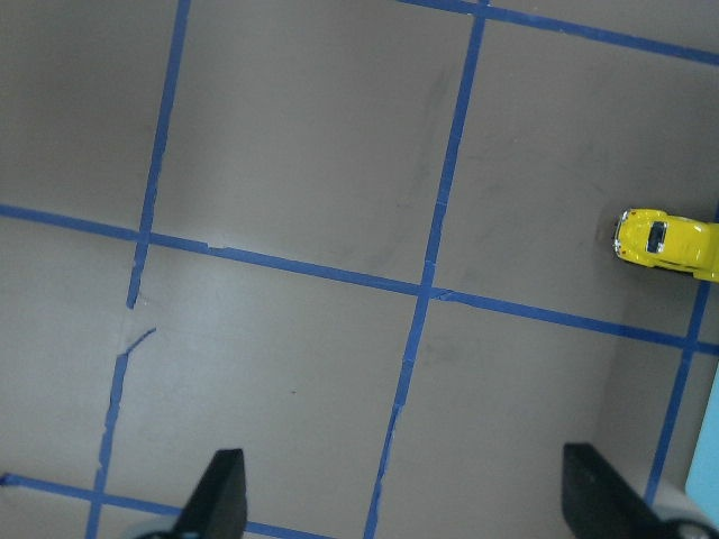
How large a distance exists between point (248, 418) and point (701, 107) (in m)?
0.474

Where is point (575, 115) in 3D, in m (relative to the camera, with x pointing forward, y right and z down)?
(0.442, 0.181, -0.131)

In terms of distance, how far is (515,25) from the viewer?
0.436 metres

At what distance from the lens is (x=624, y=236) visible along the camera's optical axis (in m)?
0.433

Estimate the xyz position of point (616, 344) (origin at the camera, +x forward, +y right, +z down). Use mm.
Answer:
(457, 223, 65)

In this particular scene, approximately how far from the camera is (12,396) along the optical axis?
0.463 meters

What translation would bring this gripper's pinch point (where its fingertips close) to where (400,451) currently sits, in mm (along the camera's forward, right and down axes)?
(305, 23, 105)

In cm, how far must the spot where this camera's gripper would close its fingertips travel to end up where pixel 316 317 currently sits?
30.1

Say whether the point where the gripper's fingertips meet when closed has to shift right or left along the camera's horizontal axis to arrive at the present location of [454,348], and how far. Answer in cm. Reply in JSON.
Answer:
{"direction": "right", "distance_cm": 6.9}

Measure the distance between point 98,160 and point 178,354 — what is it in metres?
0.181

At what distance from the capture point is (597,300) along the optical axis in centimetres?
45.5

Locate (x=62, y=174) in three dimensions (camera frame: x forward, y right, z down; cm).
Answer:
(44.8, -25.7, -8.2)

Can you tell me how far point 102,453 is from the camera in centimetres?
46.7

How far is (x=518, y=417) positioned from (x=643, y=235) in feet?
0.611

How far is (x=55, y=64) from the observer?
17.32 inches

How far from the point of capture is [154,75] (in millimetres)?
440

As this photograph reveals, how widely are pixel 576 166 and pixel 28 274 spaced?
48.3 cm

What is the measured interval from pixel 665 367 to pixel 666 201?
5.73 inches

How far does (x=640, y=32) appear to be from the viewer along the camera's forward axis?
17.15 inches

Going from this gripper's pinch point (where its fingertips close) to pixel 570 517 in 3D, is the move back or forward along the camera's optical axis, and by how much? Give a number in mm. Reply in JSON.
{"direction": "back", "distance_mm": 20}

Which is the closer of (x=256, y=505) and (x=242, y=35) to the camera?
(x=242, y=35)

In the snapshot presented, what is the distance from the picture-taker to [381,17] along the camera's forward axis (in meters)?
0.436

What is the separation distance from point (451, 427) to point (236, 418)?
19.0 cm
